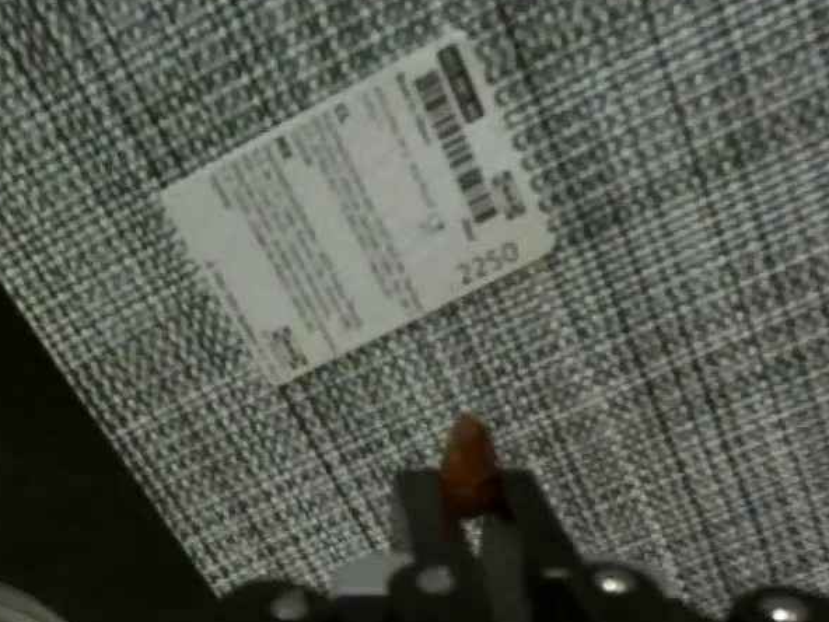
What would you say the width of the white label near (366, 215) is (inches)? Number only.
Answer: 2.4
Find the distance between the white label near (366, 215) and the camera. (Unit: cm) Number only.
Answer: 19.3
